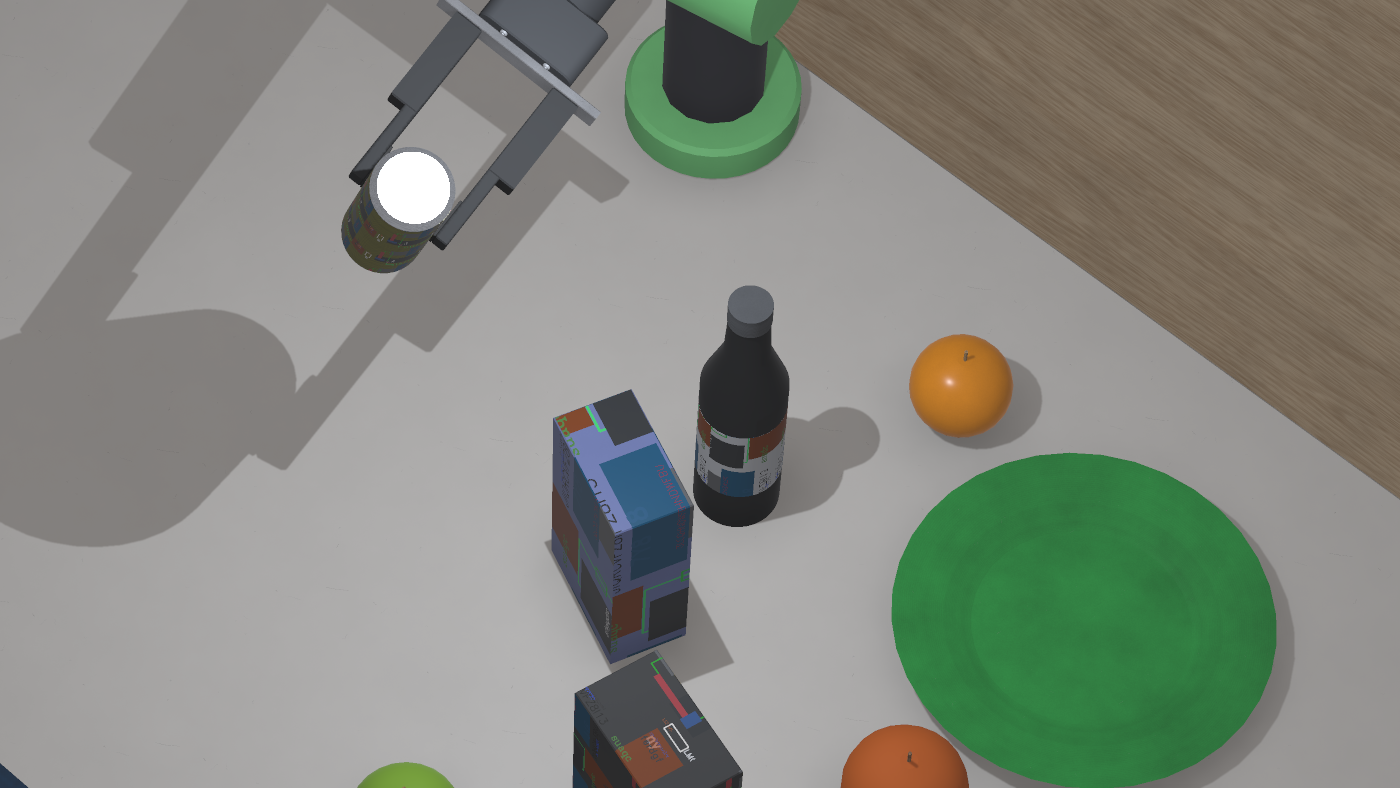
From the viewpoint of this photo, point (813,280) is 3.21 metres away.
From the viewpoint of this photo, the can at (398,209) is 2.73 metres away.
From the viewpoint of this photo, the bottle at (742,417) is 2.97 metres away.
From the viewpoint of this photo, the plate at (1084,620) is 3.06 metres away.
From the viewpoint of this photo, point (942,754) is 2.92 metres away.
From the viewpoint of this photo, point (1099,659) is 3.04 metres away.
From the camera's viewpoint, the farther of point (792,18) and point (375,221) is point (792,18).
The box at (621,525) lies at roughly 2.89 metres from the camera.
